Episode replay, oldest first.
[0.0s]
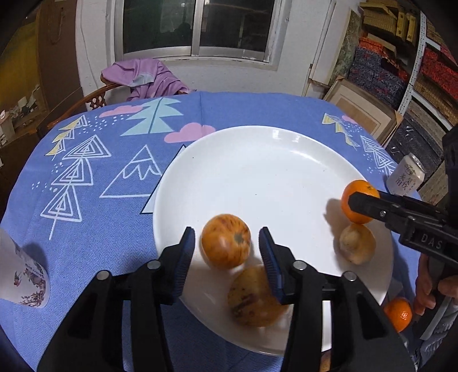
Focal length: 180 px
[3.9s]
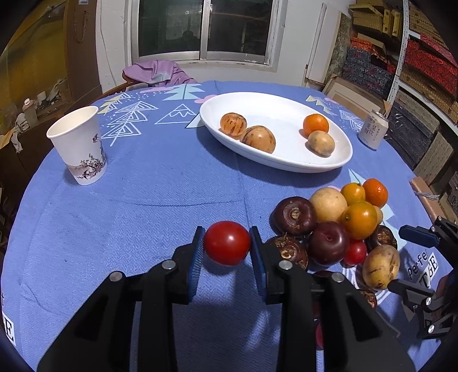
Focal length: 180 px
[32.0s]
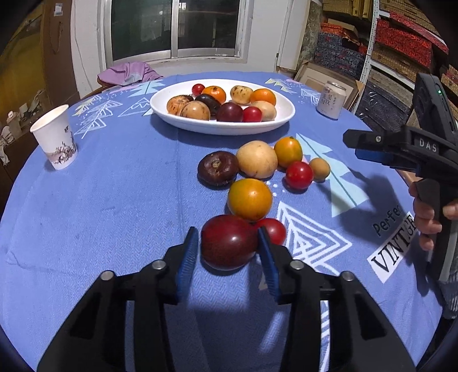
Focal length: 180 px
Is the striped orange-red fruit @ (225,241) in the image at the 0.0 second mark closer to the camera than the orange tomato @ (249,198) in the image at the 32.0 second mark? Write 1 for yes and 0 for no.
1
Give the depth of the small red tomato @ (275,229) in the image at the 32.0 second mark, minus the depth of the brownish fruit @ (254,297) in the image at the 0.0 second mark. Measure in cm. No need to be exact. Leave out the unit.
4
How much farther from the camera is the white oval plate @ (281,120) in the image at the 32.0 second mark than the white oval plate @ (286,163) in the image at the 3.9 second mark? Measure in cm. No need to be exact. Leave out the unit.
5
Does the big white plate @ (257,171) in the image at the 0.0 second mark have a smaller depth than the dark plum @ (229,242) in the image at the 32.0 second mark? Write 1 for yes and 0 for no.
0
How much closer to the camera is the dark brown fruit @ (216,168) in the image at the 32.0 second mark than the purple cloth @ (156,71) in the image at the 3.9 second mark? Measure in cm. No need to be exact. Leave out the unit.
61
